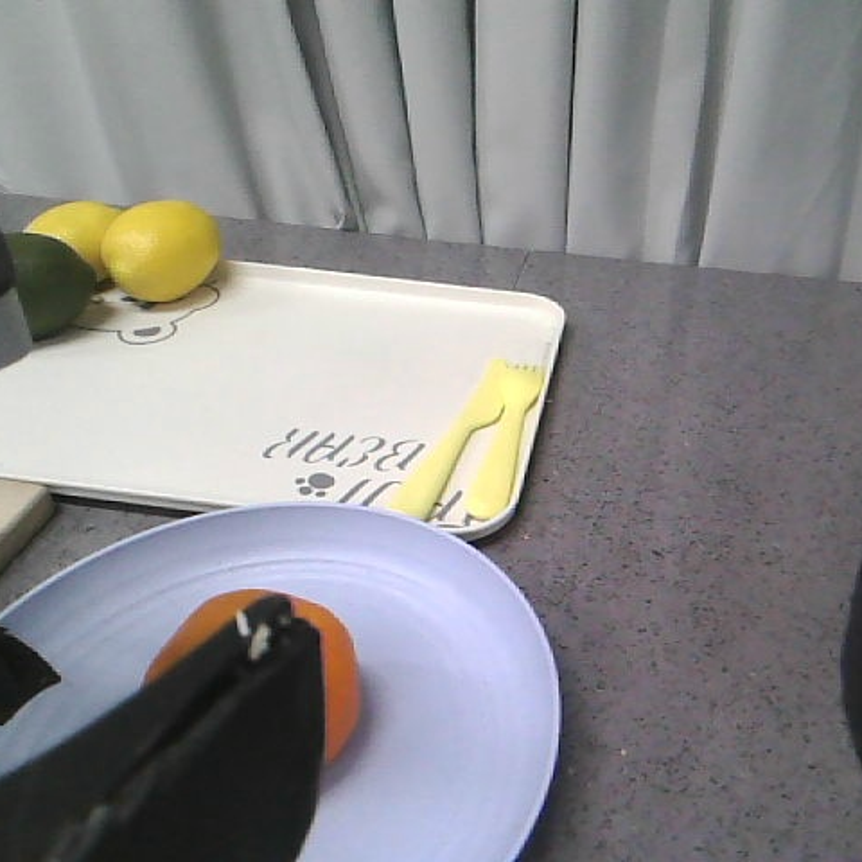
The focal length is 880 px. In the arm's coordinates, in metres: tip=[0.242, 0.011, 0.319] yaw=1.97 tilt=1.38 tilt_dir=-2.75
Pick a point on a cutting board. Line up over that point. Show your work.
Cutting board: at (18, 503)
Where the gripper would land: below the picture
Gap right in the picture ~ -0.255 m
Gap up in the picture ~ 0.252 m
Picture right, in the arm's axes = (cos(yaw), sin(yaw)) = (cos(1.97), sin(1.97)) = (-0.389, 0.921)
Picture up, in the arm's axes = (-sin(yaw), cos(yaw)) = (-0.921, -0.389)
Move = gap right * picture right + gap up * picture up = -0.255 * (-0.389, 0.921) + 0.252 * (-0.921, -0.389) = (-0.133, -0.333) m
New position = tip + move = (0.242, 0.011) + (-0.133, -0.333) = (0.109, -0.322) m
Length of the move = sqrt((-0.133)**2 + (-0.333)**2) = 0.359 m
Lined up before the move (within 0.02 m)? 0.359 >= 0.02, so no
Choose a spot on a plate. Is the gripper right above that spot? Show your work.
Plate: at (442, 776)
Where the gripper would land: below the picture
Gap right in the picture ~ -0.043 m
Gap up in the picture ~ 0.125 m
Picture right, in the arm's axes = (cos(yaw), sin(yaw)) = (cos(1.97), sin(1.97)) = (-0.389, 0.921)
Picture up, in the arm's axes = (-sin(yaw), cos(yaw)) = (-0.921, -0.389)
Move = gap right * picture right + gap up * picture up = -0.043 * (-0.389, 0.921) + 0.125 * (-0.921, -0.389) = (-0.098, -0.088) m
New position = tip + move = (0.242, 0.011) + (-0.098, -0.088) = (0.144, -0.077) m
Length of the move = sqrt((-0.098)**2 + (-0.088)**2) = 0.132 m
Lined up (within 0.02 m)? 0.132 >= 0.02, so no
